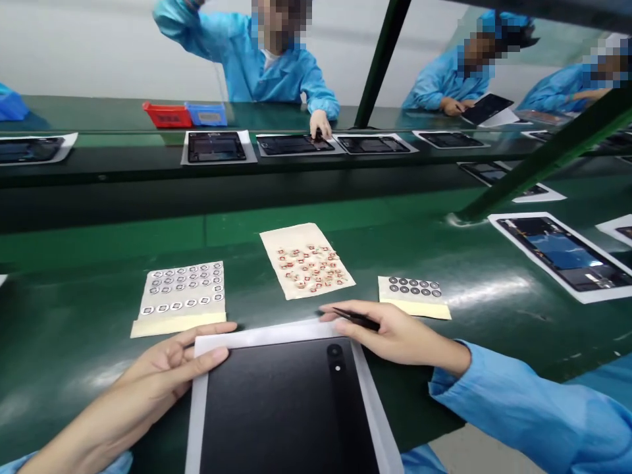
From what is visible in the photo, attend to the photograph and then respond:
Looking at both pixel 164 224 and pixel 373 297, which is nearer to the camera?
pixel 373 297

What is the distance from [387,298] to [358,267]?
0.083 metres

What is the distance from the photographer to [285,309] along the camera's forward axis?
1.059ft

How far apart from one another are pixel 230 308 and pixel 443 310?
0.338 meters

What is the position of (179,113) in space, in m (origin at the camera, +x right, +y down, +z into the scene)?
(-0.452, -0.545, 0.701)

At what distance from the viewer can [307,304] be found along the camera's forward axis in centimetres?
32.9

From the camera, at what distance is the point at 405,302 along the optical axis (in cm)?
34.4

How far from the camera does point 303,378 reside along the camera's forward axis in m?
0.217

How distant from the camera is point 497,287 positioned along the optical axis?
383 millimetres

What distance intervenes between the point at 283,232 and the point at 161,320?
0.263 meters

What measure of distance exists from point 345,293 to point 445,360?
0.163 m

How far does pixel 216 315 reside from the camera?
0.302m

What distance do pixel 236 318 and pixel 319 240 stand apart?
22.5cm

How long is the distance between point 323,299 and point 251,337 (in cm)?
12.7

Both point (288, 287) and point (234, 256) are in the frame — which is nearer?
point (288, 287)

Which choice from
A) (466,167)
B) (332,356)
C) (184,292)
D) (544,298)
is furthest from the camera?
(466,167)

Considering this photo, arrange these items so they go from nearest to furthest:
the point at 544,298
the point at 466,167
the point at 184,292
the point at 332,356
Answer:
the point at 332,356 → the point at 184,292 → the point at 544,298 → the point at 466,167

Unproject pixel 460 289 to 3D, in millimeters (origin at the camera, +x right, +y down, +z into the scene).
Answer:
(257, 124, 372)

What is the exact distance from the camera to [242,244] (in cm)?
40.3

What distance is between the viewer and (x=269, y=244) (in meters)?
0.406

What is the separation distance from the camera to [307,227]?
0.446 m

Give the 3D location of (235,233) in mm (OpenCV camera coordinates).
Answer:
(-163, -8, 423)

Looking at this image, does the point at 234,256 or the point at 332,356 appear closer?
the point at 332,356
